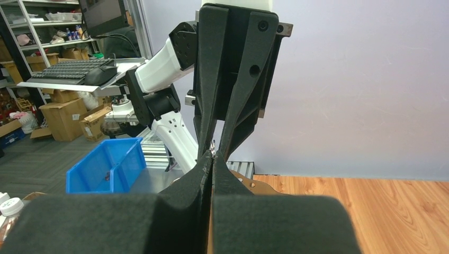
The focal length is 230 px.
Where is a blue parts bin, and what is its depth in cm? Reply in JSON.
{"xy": [106, 164], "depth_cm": 82.3}
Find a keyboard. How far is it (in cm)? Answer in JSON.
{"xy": [66, 71], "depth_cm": 69.3}
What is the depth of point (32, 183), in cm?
232.9
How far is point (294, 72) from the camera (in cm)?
64.5
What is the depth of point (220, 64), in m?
0.172
